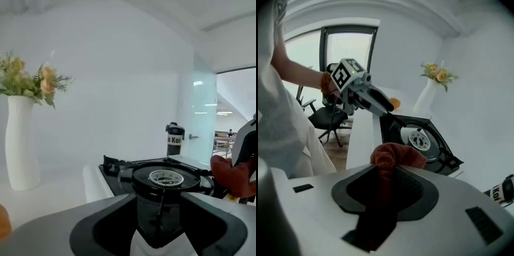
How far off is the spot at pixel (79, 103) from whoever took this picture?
0.95m

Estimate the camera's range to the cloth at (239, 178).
0.11m

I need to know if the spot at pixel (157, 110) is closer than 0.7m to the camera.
no

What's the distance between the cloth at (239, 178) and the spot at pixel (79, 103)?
1.05m

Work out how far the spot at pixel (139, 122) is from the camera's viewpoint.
1.16m

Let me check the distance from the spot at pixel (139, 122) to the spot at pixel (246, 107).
3.76m

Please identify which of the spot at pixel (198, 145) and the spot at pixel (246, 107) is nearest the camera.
the spot at pixel (198, 145)

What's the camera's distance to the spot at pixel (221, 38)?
1.36m

